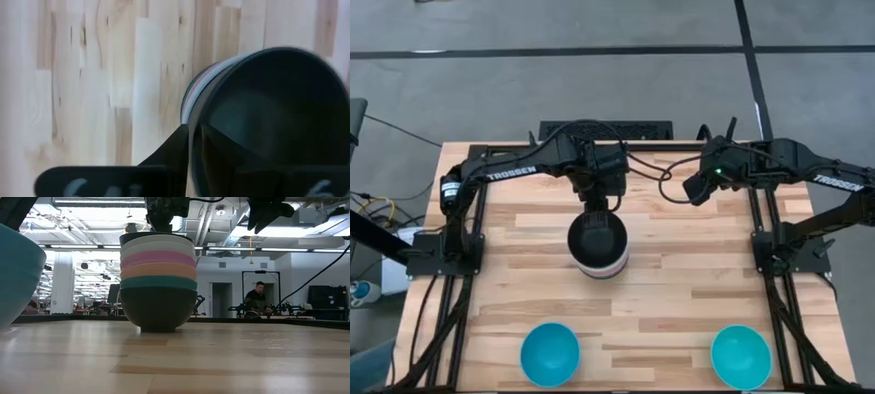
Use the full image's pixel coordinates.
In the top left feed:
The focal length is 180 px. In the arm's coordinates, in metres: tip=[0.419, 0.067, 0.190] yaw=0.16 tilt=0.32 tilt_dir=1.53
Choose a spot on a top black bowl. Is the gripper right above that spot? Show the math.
Top black bowl: at (273, 109)
Where the gripper would land: (175, 107)
Gap right in the picture ≈ 0.095 m
Gap up in the picture ≈ 0.006 m
Picture right, in the arm's axes = (cos(yaw), sin(yaw)) = (cos(0.16), sin(0.16)) = (0.987, 0.159)
Picture up, in the arm's axes = (-sin(yaw), cos(yaw)) = (-0.159, 0.987)
Move = gap right × picture right + gap up × picture up = 0.095 × (0.987, 0.159) + 0.006 × (-0.159, 0.987) = (0.093, 0.021) m
New position = tip + move = (0.419, 0.067) + (0.093, 0.021) = (0.512, 0.088) m
Distance to move = √(0.093² + 0.021²) = 0.095 m
Lined up (within 0.02 m)? 0.095 ≥ 0.02, so no
